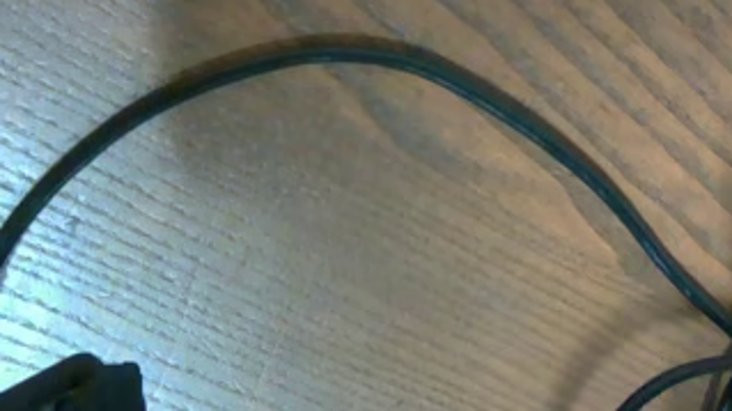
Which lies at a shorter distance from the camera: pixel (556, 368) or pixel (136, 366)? pixel (136, 366)
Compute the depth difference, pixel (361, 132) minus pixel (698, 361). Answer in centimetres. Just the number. -4.4
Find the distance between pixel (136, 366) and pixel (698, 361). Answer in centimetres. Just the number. 17.3
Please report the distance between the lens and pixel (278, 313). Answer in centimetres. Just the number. 20.5
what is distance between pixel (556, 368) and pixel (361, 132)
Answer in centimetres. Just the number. 9.8
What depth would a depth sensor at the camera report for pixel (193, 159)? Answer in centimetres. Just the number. 19.0
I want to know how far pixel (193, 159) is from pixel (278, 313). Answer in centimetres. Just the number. 4.6
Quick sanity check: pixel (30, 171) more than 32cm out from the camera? no
